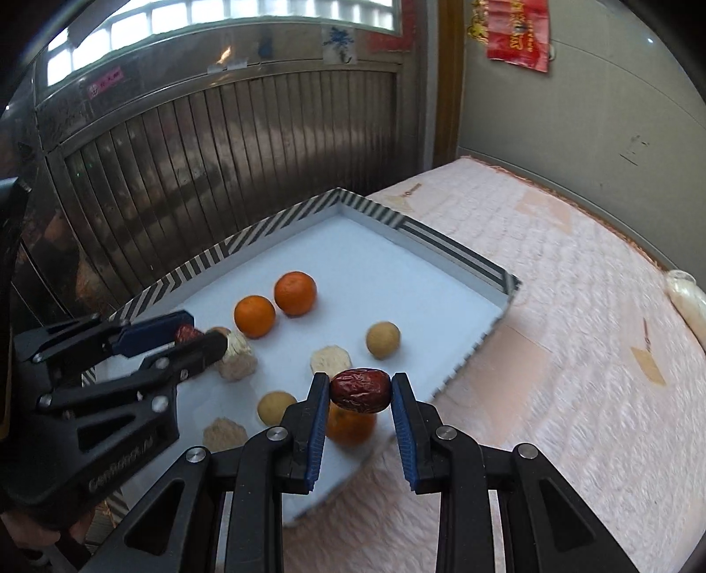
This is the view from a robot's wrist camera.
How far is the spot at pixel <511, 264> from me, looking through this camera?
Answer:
0.256 m
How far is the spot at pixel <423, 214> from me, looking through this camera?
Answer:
0.321 m
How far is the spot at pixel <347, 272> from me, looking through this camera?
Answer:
0.247 m
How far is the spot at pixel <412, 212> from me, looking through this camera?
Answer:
0.326 m
